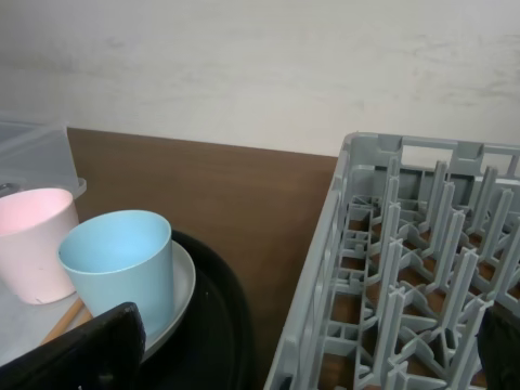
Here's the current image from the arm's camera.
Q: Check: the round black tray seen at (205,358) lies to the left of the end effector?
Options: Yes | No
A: Yes
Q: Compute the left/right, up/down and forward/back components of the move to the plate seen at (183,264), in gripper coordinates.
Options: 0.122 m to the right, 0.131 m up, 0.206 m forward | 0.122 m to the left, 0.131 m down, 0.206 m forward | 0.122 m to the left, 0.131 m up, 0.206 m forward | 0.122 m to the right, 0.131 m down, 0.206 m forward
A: 0.122 m to the left, 0.131 m down, 0.206 m forward
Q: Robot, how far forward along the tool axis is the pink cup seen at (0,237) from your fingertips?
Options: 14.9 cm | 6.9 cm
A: 14.9 cm
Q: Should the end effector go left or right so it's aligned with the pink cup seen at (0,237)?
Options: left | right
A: left
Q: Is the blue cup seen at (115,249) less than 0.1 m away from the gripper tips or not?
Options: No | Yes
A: No
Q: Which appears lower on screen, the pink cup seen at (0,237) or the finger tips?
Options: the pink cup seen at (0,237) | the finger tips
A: the finger tips
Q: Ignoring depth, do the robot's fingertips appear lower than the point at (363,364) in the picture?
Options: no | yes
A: no
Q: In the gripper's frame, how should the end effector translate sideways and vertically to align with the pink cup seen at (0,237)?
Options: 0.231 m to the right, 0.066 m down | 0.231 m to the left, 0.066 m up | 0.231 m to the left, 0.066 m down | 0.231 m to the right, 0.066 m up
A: 0.231 m to the left, 0.066 m down
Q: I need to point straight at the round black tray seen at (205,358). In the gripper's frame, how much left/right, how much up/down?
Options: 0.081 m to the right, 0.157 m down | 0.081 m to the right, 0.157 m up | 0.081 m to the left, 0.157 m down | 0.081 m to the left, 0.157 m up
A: 0.081 m to the left, 0.157 m down
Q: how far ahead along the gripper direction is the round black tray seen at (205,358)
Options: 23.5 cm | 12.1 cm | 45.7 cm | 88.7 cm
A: 12.1 cm
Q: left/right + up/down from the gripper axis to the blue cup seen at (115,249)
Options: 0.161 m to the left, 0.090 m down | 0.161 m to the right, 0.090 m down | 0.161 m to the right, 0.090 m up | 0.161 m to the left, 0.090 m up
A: 0.161 m to the left, 0.090 m down
